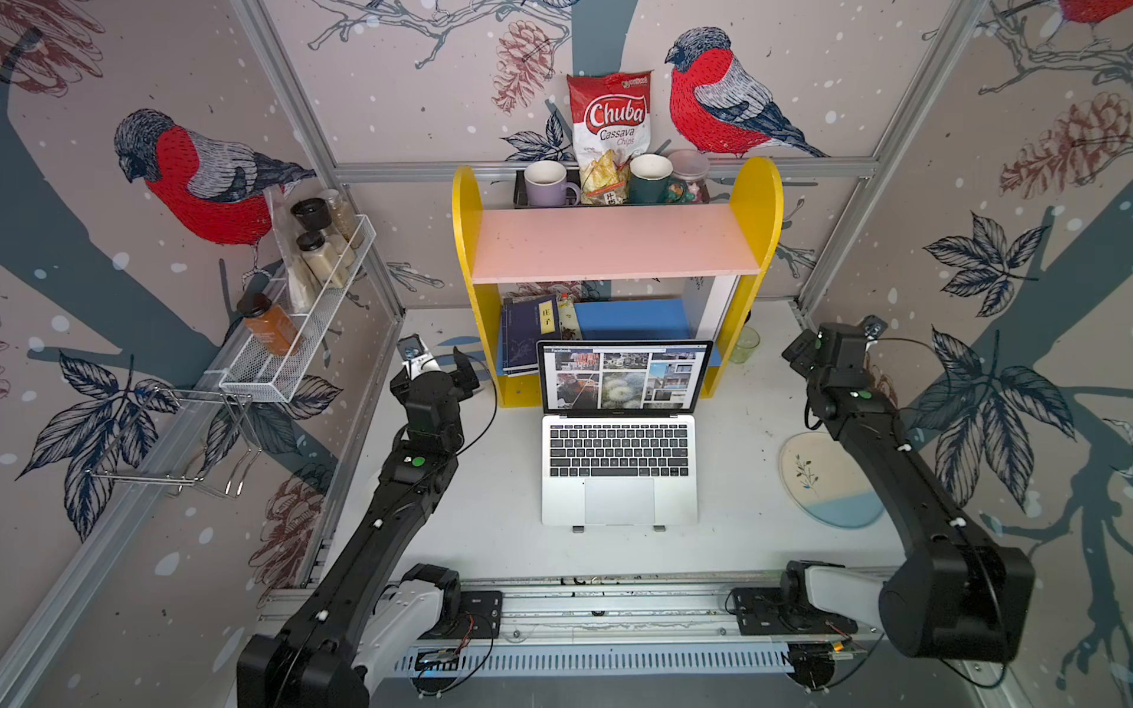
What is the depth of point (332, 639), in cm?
39.9
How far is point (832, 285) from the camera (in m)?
1.175
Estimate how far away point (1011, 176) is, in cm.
67.1
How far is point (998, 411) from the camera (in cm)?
70.5
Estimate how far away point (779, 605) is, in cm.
73.4
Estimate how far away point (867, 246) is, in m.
1.013
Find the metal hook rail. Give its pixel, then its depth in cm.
(179, 439), 56.8 cm
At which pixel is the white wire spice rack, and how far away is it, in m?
(320, 243), 0.765 m
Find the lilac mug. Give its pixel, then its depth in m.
(546, 184), 0.824 m
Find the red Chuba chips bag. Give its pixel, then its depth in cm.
(609, 111), 79.4 cm
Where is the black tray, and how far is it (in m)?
(520, 193), 0.869 m
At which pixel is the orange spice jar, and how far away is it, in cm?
(266, 321), 66.3 cm
